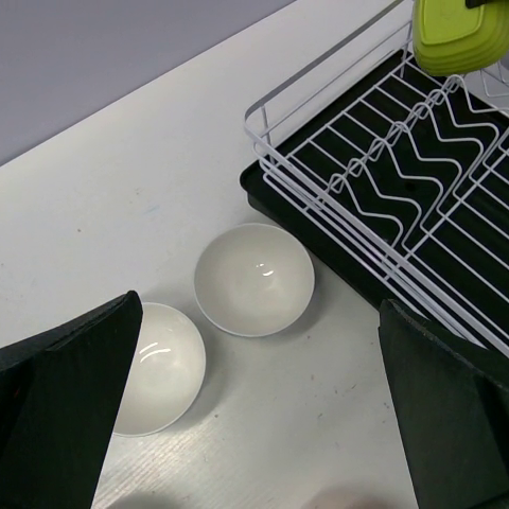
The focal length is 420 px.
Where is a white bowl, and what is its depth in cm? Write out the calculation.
Pixel: (253, 275)
Endpoints: (212, 322), (295, 239)
Apparent size = sqrt((295 - 212)^2 + (322 - 239)^2) = 117 px
Real size: about 11.7 cm
Depth = focal length * real size / apparent size = 420 * 11.7 / 117 = 42.0 cm
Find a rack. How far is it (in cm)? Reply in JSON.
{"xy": [461, 174], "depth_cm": 45.6}
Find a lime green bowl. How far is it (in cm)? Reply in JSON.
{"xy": [459, 39], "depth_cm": 40.1}
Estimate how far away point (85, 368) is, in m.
0.11
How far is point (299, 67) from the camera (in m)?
0.59
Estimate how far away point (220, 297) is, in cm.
42.4
